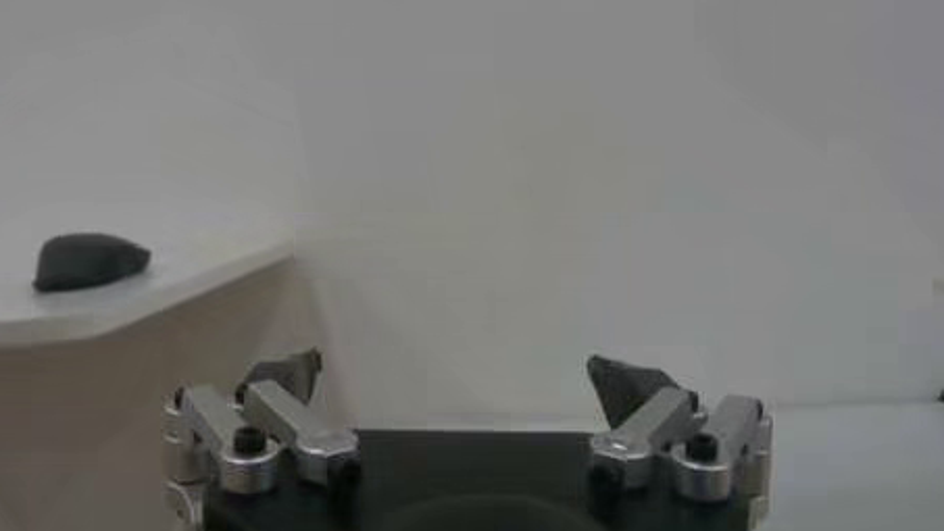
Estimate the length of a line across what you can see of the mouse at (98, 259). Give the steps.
True size ≈ 8.6 cm
Endpoints: (36, 266), (150, 254)
Size in the image = √((150 - 36)² + (266 - 254)²) = 115 px
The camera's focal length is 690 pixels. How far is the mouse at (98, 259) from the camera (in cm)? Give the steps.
Depth = focal length × true size / size in the image = 690 × 8.6 / 115 = 51.6 cm
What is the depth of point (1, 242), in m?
0.782
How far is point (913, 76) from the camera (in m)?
0.622
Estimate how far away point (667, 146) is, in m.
0.661
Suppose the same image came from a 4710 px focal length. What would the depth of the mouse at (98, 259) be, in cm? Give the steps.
Depth = focal length × true size / size in the image = 4710 × 8.6 / 115 = 352.2 cm
